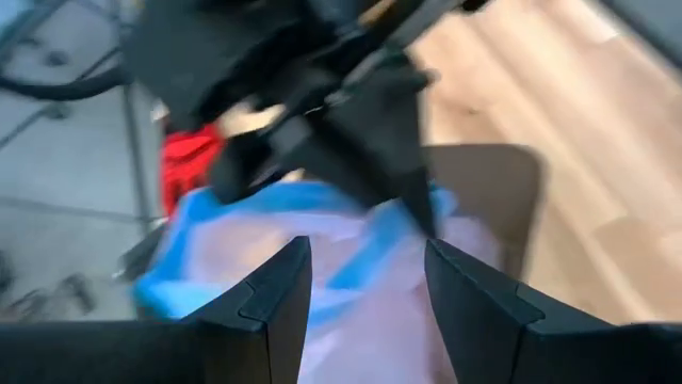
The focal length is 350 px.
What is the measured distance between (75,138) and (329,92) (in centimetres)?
309.7

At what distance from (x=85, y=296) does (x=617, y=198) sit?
8.013 feet

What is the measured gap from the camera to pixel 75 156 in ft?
8.00

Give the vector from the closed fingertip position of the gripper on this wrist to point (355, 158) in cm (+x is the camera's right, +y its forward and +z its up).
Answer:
(-0.5, 5.2, 3.6)

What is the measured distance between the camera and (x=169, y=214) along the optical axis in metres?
0.59

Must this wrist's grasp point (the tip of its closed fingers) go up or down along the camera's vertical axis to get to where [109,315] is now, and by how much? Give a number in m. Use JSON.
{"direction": "down", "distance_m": 0.623}

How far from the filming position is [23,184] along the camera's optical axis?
2610 millimetres

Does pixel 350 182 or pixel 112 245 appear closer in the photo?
pixel 350 182

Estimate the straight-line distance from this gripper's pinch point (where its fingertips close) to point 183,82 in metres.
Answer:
0.09

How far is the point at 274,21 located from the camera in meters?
0.13

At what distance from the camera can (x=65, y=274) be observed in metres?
2.09

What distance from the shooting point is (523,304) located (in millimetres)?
64

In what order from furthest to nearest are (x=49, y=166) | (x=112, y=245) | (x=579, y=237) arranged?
(x=49, y=166)
(x=112, y=245)
(x=579, y=237)

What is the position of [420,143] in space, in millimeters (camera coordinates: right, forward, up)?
(35, 157, 24)

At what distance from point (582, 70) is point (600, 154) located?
12.2 cm

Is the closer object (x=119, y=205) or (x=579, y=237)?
(x=579, y=237)

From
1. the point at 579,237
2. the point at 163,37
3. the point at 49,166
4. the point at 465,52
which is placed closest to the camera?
the point at 163,37

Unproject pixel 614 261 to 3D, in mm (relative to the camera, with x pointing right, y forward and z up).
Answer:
(305, 385, -75)

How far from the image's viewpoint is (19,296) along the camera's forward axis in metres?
2.21

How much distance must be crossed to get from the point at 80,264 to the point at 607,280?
254.5cm

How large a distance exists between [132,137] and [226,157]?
2.44m

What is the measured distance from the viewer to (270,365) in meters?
0.06

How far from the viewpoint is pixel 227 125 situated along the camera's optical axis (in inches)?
26.63

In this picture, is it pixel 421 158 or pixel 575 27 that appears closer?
pixel 421 158

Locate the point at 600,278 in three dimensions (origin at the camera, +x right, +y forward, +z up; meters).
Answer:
(0.290, 0.386, -0.094)

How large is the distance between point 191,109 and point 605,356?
0.13 meters

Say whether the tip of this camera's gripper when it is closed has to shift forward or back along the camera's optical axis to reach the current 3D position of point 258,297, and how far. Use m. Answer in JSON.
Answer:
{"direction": "back", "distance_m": 0.044}
